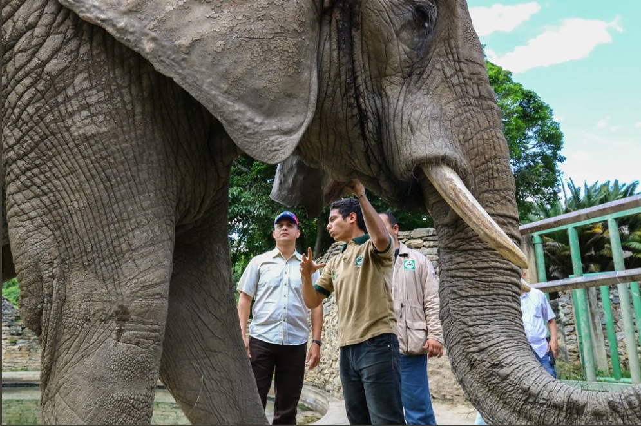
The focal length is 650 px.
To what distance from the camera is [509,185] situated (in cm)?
267

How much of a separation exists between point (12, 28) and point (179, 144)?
693 millimetres

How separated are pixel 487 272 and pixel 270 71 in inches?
46.2

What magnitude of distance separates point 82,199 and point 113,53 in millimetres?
519

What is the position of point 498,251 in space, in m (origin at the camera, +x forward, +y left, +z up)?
(2.37, -0.65, -0.14)

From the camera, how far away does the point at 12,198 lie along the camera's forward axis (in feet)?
7.33

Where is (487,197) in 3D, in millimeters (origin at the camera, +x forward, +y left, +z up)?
(2619, -676, 63)

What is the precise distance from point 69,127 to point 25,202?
0.30 m

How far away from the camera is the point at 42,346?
227cm

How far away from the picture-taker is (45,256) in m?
2.19

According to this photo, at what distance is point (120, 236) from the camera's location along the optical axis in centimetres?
223

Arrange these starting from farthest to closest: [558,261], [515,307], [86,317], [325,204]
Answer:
[558,261], [325,204], [515,307], [86,317]

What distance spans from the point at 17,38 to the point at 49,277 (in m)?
0.84

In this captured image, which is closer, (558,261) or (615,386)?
(615,386)

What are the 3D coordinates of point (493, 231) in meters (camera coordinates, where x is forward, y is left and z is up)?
(2.37, -0.64, -0.07)

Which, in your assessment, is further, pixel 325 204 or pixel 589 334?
pixel 589 334

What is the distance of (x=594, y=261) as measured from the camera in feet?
70.3

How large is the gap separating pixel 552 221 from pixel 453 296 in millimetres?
3834

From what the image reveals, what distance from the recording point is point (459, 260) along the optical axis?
2662 millimetres

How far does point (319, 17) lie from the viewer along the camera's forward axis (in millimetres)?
2574

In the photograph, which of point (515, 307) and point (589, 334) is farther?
point (589, 334)

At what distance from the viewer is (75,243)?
221 cm

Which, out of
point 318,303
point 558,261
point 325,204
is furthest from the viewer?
point 558,261
